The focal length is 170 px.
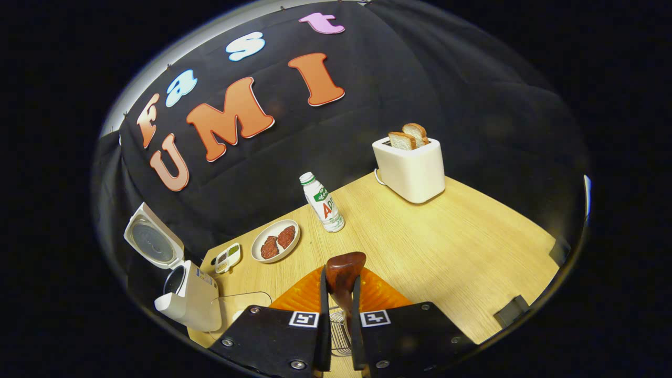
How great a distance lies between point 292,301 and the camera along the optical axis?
0.08 m

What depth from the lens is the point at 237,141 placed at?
0.59 meters

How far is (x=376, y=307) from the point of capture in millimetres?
75

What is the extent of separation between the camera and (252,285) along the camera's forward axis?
0.38 metres

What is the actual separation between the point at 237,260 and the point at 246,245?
11.4cm

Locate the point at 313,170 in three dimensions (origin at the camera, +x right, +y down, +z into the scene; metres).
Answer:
(-0.109, -0.107, 0.717)

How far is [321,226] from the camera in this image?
0.53 m

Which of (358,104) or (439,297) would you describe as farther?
(358,104)

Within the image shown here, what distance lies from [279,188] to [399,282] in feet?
2.08

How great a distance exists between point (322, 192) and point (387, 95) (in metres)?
0.59

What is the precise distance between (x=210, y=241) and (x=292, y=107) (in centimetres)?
95.5

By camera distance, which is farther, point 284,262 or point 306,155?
point 306,155

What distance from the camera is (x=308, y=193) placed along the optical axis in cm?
41.5

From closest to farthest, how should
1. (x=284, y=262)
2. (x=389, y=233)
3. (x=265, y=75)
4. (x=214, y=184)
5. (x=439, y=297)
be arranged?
(x=439, y=297)
(x=389, y=233)
(x=284, y=262)
(x=265, y=75)
(x=214, y=184)

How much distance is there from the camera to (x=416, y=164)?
1.134 ft

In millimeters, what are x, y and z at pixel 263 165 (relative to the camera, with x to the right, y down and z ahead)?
(-319, -131, 661)

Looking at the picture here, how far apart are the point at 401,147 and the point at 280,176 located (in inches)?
20.24

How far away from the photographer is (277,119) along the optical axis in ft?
1.93

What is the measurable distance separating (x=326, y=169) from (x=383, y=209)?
0.36m

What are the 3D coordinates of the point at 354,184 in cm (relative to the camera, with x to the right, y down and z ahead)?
(6.7, -3.9, 70.2)

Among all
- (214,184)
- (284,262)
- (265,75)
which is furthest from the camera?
(214,184)

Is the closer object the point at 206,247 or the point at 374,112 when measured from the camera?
the point at 374,112

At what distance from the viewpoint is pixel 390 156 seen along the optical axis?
1.334 ft
